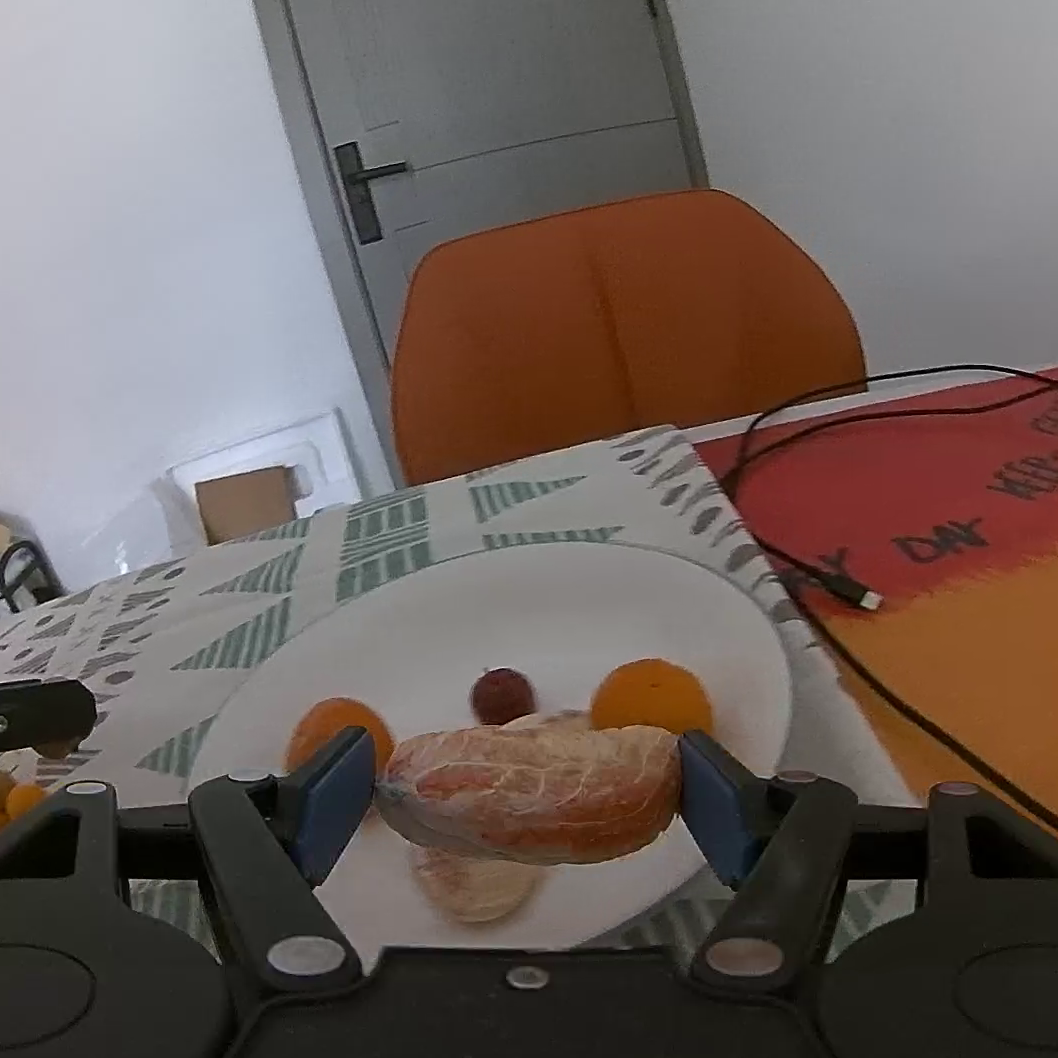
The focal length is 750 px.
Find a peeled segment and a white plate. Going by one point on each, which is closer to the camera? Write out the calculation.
Peeled segment: pixel (547, 793), depth ≈ 11.4 cm
White plate: pixel (564, 612), depth ≈ 30.3 cm
Depths: 11.4 < 30.3
Answer: peeled segment
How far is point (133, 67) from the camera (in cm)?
125.5
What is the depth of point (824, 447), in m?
0.45
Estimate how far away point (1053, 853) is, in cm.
6.5
